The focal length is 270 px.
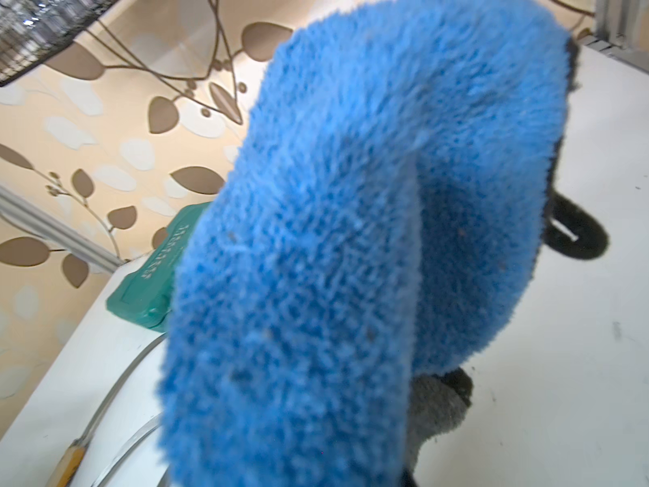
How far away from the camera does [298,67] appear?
2.27 inches

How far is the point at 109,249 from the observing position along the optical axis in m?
0.783

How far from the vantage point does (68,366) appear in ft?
2.019

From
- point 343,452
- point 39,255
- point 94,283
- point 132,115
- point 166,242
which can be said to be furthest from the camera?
point 94,283

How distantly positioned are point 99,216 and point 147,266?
265mm

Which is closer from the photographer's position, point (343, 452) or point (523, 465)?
point (343, 452)

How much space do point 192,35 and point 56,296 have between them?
69.6cm

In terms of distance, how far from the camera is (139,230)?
2.385 feet

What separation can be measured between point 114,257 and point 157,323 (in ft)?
1.548

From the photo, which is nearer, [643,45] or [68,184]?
[643,45]

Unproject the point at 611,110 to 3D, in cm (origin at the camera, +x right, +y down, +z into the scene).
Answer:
(32.2, -14.0, 28.0)

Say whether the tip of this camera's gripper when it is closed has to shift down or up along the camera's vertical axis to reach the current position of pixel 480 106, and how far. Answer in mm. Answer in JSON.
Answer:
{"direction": "up", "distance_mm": 77}

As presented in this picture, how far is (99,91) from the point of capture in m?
0.498

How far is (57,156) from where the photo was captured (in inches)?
23.41

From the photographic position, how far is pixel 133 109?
20.34 inches

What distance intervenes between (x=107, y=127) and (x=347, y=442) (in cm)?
68.9

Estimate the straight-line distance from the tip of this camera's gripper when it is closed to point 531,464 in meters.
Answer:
0.167

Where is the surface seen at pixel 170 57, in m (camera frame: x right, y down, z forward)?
(-0.246, -0.281, 0.455)

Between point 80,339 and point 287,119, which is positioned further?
point 80,339

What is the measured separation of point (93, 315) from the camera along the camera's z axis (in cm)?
71.1

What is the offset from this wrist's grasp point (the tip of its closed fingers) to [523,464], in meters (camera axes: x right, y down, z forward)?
(0.121, 0.084, 0.074)

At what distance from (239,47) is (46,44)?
0.747 feet

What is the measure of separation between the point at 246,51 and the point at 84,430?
1.964 feet

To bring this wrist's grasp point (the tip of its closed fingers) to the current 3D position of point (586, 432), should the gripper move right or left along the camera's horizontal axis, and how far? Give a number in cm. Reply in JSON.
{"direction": "right", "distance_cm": 15.8}

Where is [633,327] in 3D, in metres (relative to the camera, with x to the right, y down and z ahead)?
(0.216, 0.055, 0.176)

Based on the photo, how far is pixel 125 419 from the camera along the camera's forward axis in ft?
1.353

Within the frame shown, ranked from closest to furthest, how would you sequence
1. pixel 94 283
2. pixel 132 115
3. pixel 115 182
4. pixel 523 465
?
pixel 523 465 → pixel 132 115 → pixel 115 182 → pixel 94 283
